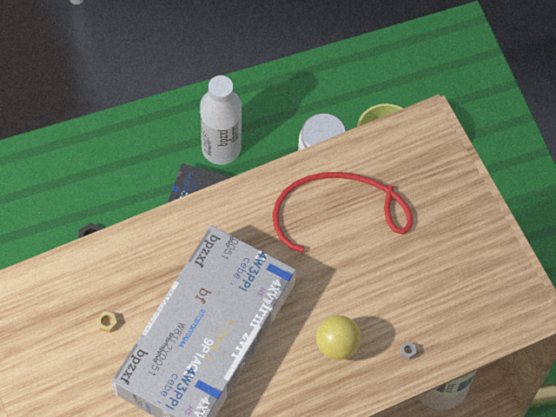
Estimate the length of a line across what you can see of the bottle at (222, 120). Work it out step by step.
True span ≈ 5.0 cm
Edge pixels: (201, 120), (241, 120)
Span in pixels = 241 - 201 = 40 px
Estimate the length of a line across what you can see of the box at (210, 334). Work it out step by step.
True span ≈ 9.1 cm
Edge pixels: (161, 305), (249, 358)
Span in pixels = sqrt((249 - 161)^2 + (358 - 305)^2) = 103 px
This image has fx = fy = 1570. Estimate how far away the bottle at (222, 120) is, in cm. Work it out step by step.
Distance = focal length * true span / span in pixels = 1570 * 5.0 / 40 = 196.2 cm
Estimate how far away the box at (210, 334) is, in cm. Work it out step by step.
Distance = focal length * true span / span in pixels = 1570 * 9.1 / 103 = 138.7 cm
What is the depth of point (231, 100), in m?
1.939
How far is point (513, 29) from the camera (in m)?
3.059
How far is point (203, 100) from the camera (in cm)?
195.6
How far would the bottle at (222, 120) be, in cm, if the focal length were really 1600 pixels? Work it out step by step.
Distance = focal length * true span / span in pixels = 1600 * 5.0 / 40 = 200.0 cm
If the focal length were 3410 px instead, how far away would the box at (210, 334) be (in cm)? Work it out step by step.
Distance = focal length * true span / span in pixels = 3410 * 9.1 / 103 = 301.3 cm
